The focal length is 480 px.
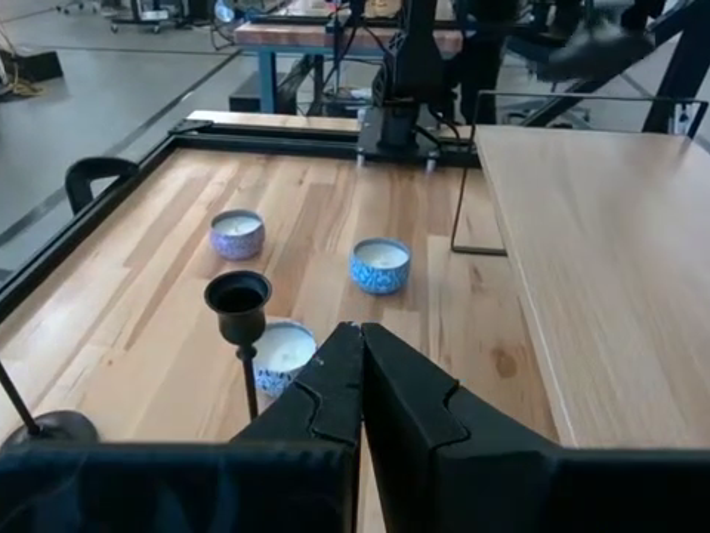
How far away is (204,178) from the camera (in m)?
0.704

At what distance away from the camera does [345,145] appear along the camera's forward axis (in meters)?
0.779

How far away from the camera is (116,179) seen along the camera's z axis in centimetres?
65.8

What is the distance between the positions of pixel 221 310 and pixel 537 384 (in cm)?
29.8

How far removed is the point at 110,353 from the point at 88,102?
391.0cm

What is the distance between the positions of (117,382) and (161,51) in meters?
5.162

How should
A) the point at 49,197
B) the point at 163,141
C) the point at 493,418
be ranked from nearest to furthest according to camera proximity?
1. the point at 493,418
2. the point at 163,141
3. the point at 49,197

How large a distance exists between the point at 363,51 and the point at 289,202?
1225mm

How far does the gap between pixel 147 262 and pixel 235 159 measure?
290 mm

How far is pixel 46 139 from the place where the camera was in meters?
3.019

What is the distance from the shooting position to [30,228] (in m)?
2.186

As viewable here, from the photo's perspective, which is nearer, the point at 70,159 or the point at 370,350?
the point at 370,350

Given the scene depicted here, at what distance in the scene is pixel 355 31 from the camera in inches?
65.03

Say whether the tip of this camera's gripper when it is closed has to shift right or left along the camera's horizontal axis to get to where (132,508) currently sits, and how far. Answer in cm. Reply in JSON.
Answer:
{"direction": "left", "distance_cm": 1.7}

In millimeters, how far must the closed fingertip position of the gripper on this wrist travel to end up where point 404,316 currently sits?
375

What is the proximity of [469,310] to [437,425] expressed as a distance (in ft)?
1.453

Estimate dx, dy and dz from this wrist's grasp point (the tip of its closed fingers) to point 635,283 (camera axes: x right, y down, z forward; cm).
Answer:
(16.1, -1.0, 18.0)

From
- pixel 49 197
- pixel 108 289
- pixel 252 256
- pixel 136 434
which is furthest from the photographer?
pixel 49 197

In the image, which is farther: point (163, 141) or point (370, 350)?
point (163, 141)

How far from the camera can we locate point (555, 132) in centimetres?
48.5

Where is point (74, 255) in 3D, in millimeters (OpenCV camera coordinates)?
(-329, -13, 533)

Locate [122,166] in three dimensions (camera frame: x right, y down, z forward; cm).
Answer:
(-33.2, -14.2, 65.5)

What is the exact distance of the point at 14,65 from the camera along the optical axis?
3.663m

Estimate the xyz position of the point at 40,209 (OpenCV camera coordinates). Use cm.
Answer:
(-162.3, -29.5, 233.0)

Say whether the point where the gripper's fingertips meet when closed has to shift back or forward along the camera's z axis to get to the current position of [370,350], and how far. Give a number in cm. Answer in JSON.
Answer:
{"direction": "back", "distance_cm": 2.0}

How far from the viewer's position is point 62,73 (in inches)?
161.55

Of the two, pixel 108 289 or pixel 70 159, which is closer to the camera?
pixel 108 289
